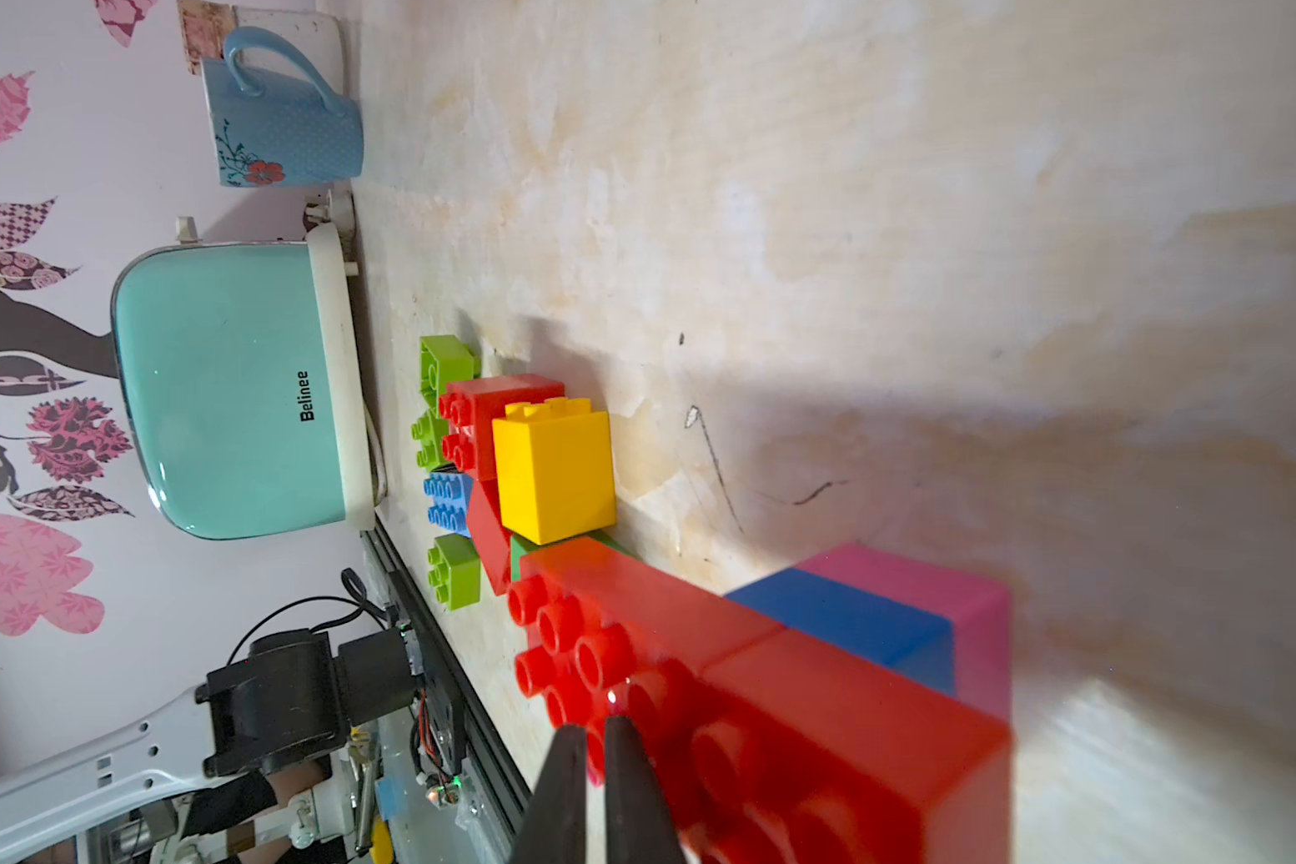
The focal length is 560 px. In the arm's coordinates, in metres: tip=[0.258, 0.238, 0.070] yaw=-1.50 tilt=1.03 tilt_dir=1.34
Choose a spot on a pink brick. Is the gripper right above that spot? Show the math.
Pink brick: pixel (941, 595)
Where the gripper would land: (839, 642)
Gap right in the picture ≈ 0.025 m
Gap up in the picture ≈ 0.024 m
Picture right, in the arm's axes = (cos(yaw), sin(yaw)) = (cos(-1.50), sin(-1.50)) = (0.071, -0.997)
Picture up, in the arm's axes = (-sin(yaw), cos(yaw)) = (0.997, 0.071)
Move = gap right × picture right + gap up × picture up = 0.025 × (0.071, -0.997) + 0.024 × (0.997, 0.071) = (0.026, -0.023) m
New position = tip + move = (0.258, 0.238) + (0.026, -0.023) = (0.284, 0.215) m
Distance to move = √(0.026² + (-0.023)²) = 0.035 m
Lined up (within 0.02 m)? 0.035 ≥ 0.02, so no
